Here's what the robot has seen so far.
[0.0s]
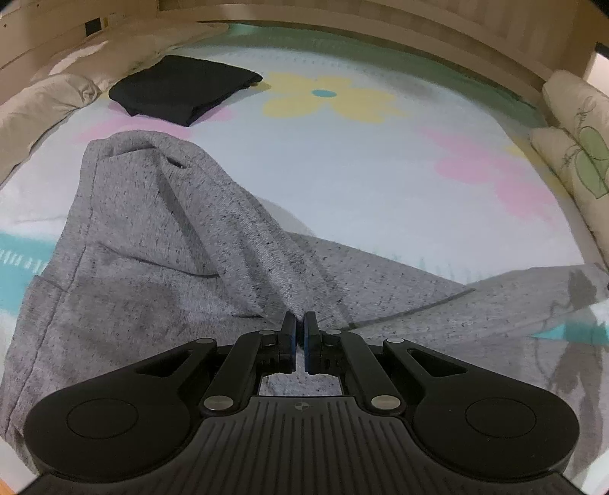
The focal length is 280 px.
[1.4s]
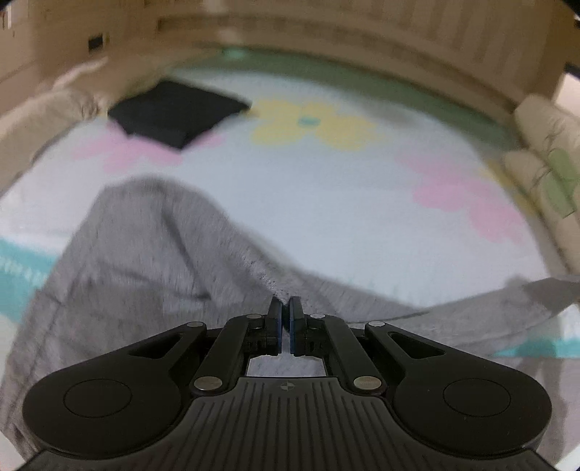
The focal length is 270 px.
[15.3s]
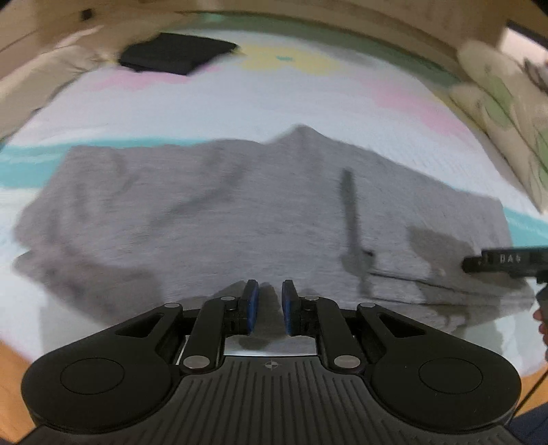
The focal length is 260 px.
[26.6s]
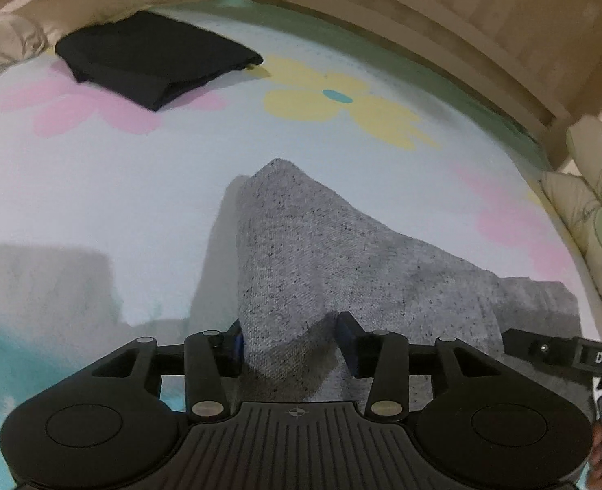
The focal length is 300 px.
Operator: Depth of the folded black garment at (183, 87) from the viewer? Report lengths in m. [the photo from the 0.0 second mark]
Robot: 0.414
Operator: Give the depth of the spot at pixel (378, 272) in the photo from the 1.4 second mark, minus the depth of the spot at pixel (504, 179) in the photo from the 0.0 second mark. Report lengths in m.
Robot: -0.115
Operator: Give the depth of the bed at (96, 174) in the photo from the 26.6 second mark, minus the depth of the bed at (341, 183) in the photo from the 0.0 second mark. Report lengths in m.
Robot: -0.147
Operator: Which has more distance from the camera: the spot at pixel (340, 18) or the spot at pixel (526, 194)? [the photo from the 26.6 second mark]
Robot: spot at pixel (340, 18)
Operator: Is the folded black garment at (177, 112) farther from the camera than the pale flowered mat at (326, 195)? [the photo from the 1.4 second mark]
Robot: Yes
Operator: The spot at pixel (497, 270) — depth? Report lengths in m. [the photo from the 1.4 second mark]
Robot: 0.347
